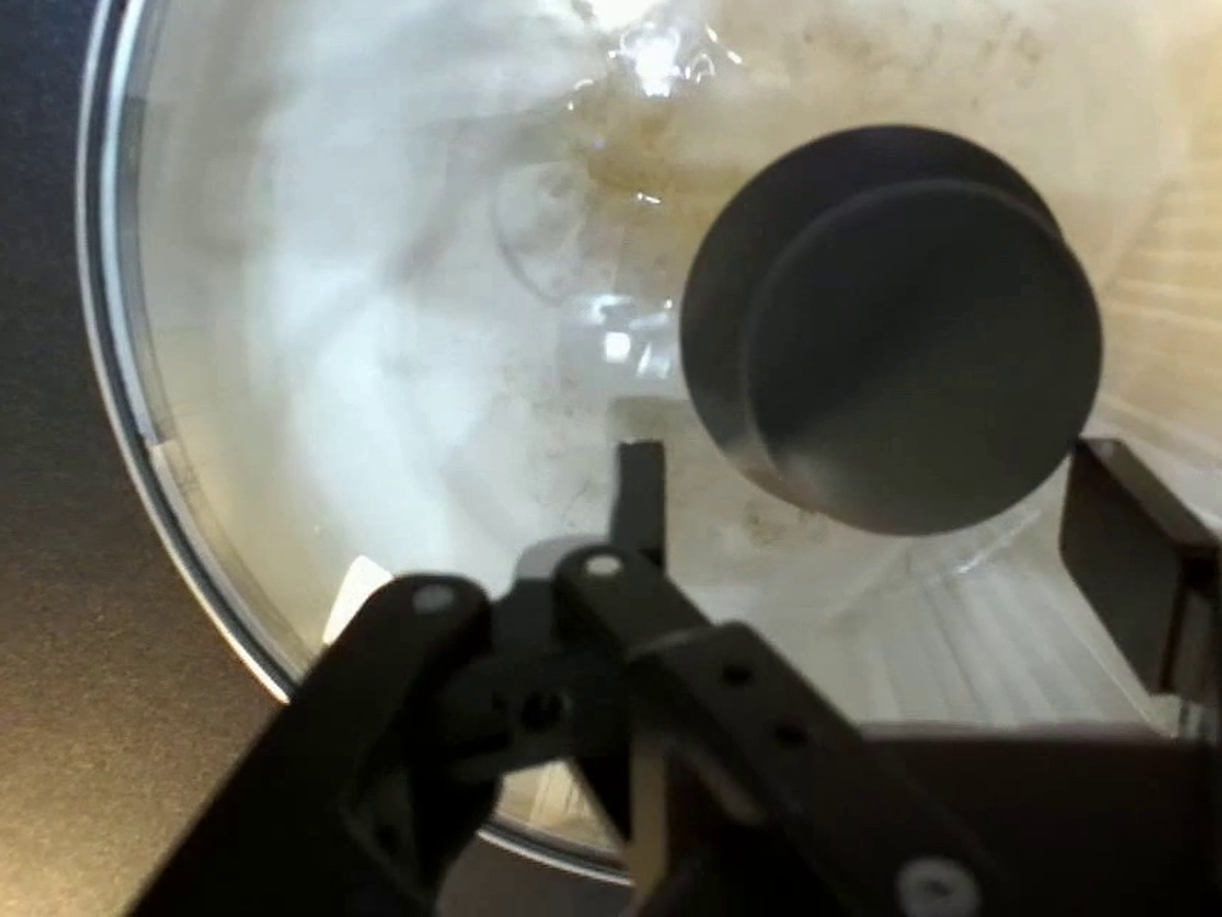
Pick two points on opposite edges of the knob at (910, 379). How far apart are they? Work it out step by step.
True size ≈ 6.2 cm
Edges: (786, 155), (988, 518)
Size in pixels = sqrt((988 - 786)^2 + (518 - 155)^2) = 415 px
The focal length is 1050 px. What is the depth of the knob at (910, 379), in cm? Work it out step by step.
Depth = focal length * true size / size in pixels = 1050 * 6.2 / 415 = 15.7 cm
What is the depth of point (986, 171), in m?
0.154
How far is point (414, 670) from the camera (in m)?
0.102
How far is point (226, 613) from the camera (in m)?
0.203
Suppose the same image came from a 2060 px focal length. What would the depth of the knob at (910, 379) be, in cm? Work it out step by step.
Depth = focal length * true size / size in pixels = 2060 * 6.2 / 415 = 30.8 cm
